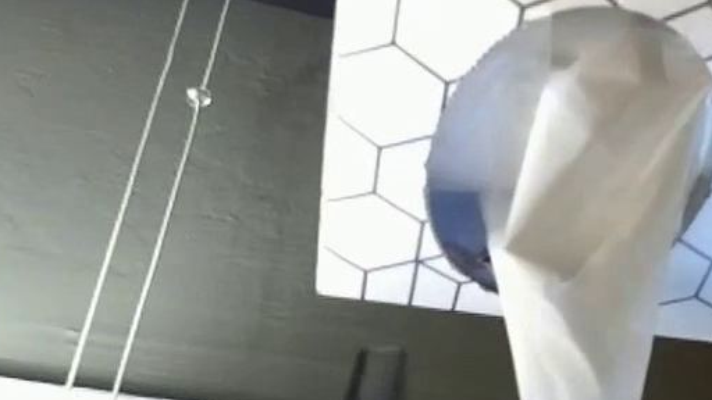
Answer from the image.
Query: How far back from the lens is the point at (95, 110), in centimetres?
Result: Its depth is about 46.3cm.
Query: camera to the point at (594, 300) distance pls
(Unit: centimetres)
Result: Depth: 19.3cm.
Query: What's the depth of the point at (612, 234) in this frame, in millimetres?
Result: Roughly 198mm from the viewpoint.
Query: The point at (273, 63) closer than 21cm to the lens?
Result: No
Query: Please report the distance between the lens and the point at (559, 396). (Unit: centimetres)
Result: Depth: 19.5cm.
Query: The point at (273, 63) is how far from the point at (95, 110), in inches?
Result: Around 3.2in.
